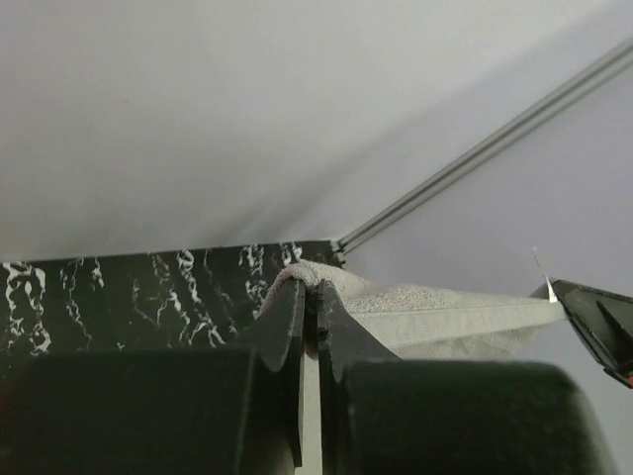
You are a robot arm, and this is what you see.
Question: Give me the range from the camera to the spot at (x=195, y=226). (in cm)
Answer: 57.2 cm

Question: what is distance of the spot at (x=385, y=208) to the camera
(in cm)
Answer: 86.6 cm

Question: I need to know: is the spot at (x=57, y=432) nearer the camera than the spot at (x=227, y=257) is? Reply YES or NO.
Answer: YES

